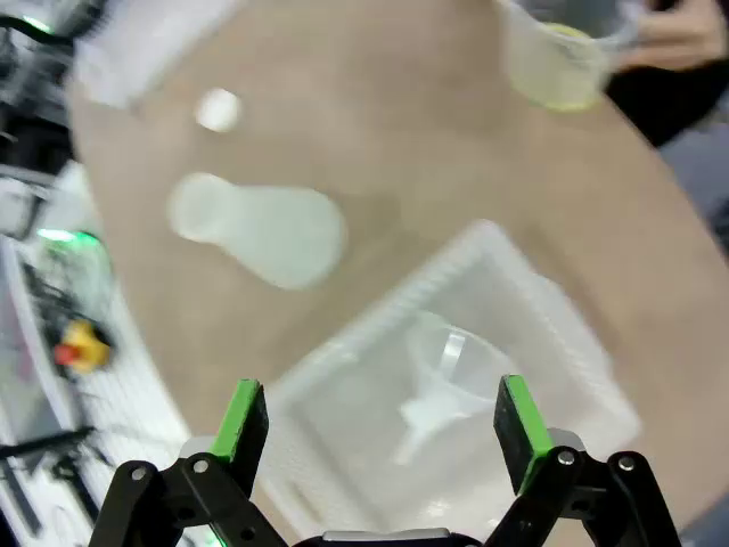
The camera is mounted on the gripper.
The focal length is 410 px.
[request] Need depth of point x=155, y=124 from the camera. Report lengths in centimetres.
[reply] 51.5cm
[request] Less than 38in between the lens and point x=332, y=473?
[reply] Yep
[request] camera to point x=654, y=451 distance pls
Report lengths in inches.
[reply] 12.3in
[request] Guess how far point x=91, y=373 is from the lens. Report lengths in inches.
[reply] 27.4in
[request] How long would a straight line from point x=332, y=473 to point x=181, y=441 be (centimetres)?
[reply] 36.1cm
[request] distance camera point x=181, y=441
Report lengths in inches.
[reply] 24.4in
